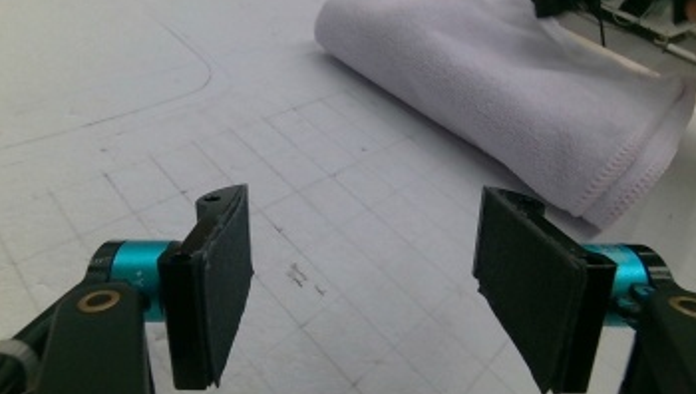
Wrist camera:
Between pixel (217, 152) and pixel (333, 277), the object deeper in the scene is pixel (217, 152).
The camera is separated from pixel (430, 279) by 6.5 inches.
Between pixel (325, 337) and pixel (297, 84), the object deeper in the scene is pixel (297, 84).
Measured point to point, pixel (215, 48) and pixel (665, 102) are 9.3 inches apart.
